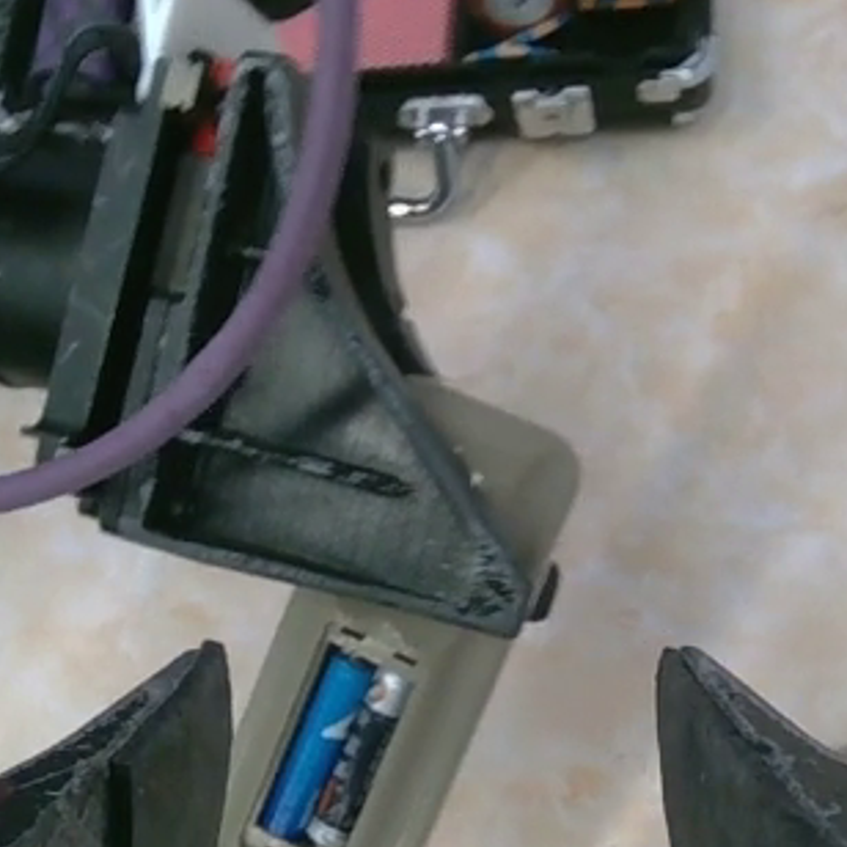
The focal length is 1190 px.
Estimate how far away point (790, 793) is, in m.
0.10
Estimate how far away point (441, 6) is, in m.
0.49
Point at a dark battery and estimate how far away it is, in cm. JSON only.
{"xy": [347, 787], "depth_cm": 25.5}
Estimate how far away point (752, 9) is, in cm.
48.3
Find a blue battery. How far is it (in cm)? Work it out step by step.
Position in the image: (339, 691)
Opposite edges: (276, 837), (354, 658)
Size in pixels = sqrt((354 - 276)^2 + (837 - 658)^2) = 195 px
Physical size: about 4.3 cm
Distance = focal length * physical size / size in pixels = 1190 * 4.3 / 195 = 26.2 cm
